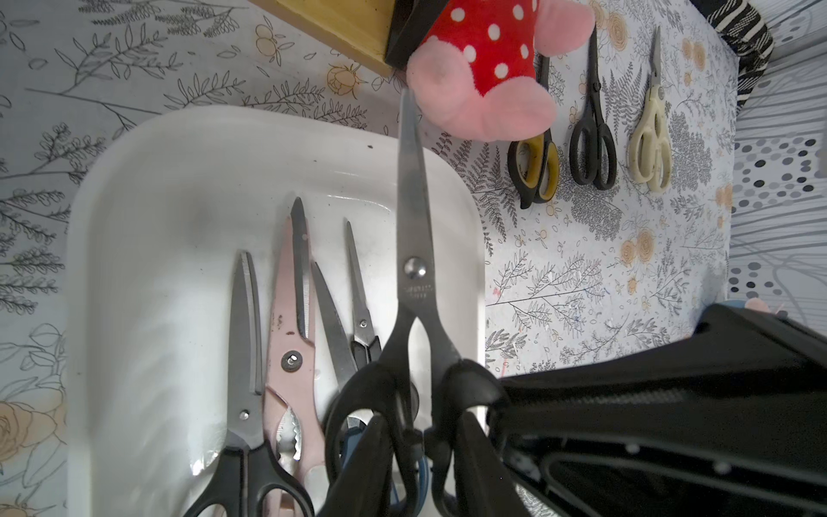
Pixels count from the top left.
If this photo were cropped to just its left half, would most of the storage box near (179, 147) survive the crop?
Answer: yes
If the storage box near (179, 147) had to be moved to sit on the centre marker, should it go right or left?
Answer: right
